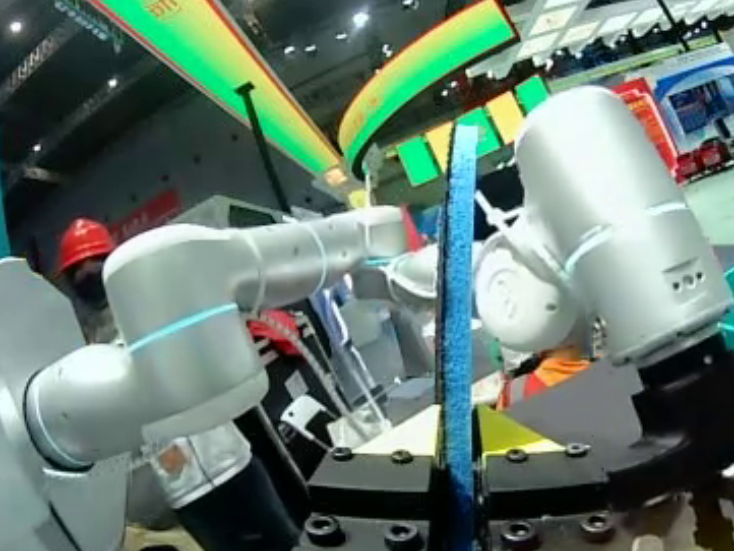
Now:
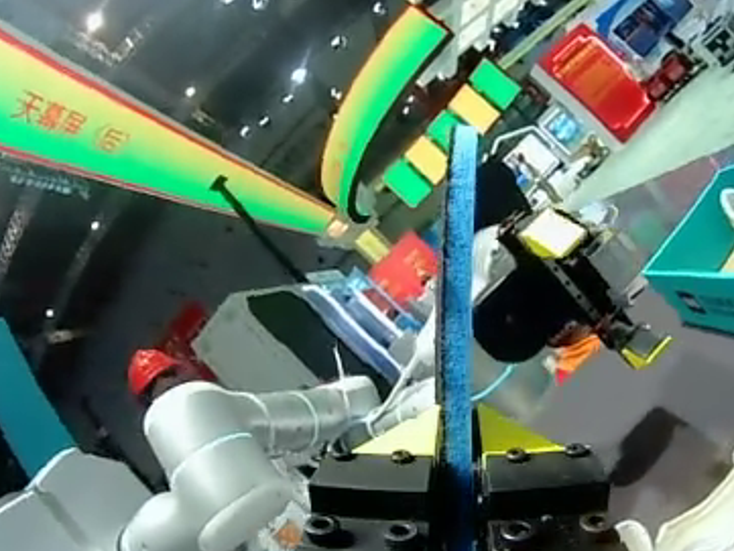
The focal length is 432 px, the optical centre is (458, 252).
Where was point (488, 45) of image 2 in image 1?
[546, 64]
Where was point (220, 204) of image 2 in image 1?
[238, 109]
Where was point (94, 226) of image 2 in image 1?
[111, 83]
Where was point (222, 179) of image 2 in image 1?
[249, 87]
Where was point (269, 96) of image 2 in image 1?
[323, 27]
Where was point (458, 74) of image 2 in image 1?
[507, 79]
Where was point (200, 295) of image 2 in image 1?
[182, 188]
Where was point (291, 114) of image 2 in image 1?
[338, 53]
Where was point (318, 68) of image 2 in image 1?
[380, 19]
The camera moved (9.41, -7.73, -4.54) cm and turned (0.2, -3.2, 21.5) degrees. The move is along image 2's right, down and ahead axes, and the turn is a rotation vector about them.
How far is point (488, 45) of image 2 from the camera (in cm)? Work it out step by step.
Match in image 1: (546, 64)
Lens distortion: too large to triangulate
Depth by eye ≈ 841.4 cm
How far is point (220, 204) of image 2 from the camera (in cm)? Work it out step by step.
Match in image 1: (238, 109)
Lens distortion: too large to triangulate
Depth by eye ≈ 699.4 cm
